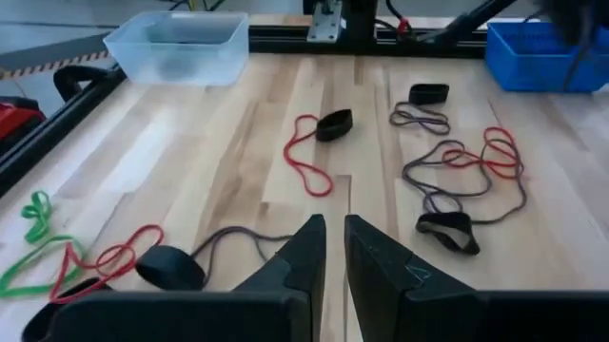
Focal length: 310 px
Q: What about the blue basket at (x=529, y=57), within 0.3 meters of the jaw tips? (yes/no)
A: No
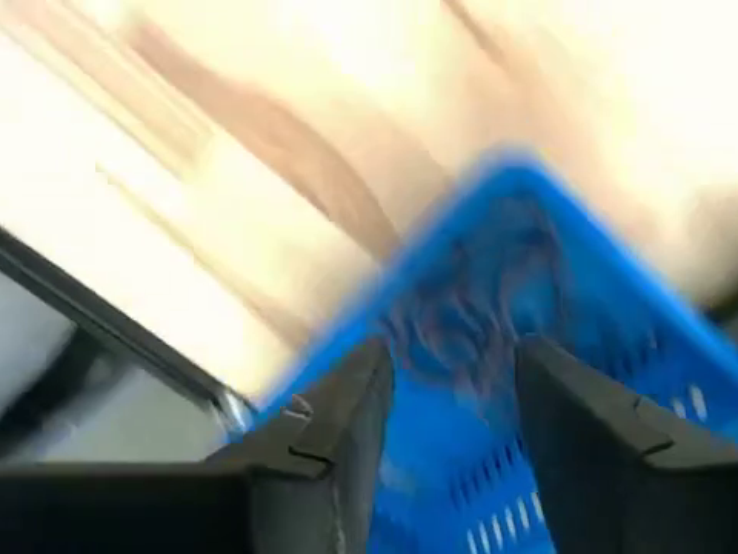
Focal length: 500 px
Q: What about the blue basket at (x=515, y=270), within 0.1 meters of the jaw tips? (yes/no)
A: Yes
